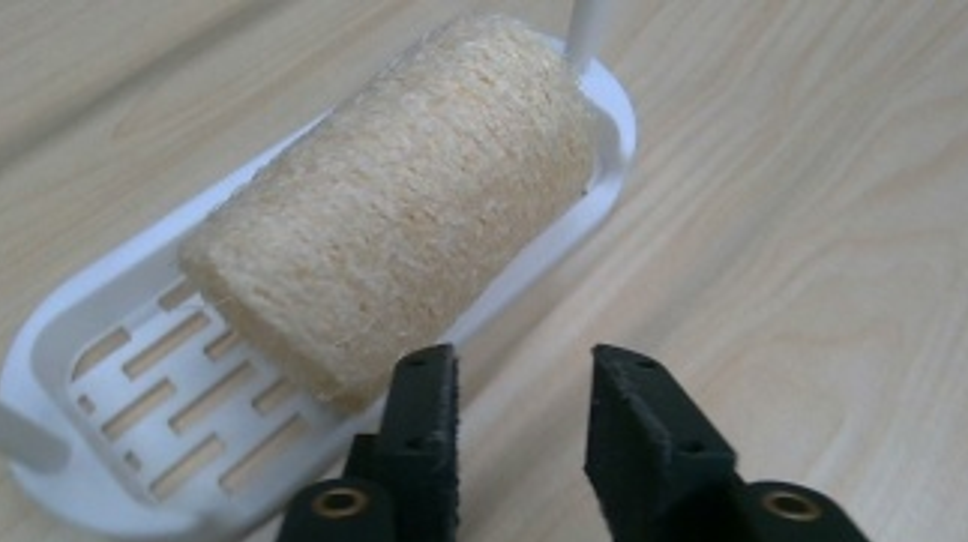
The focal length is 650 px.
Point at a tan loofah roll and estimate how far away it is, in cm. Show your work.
Position in the image: (355, 247)
Opposite edges: (327, 118), (484, 283)
Apparent size = √((484 - 327)² + (283 - 118)²) = 228 px
Physical size ≈ 4.4 cm
Depth = focal length × physical size / apparent size = 650 × 4.4 / 228 = 12.5 cm
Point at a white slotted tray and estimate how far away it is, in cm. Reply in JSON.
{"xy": [196, 438], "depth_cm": 14.3}
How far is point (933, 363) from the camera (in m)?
0.16
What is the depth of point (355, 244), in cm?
11.5
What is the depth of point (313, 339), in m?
0.11
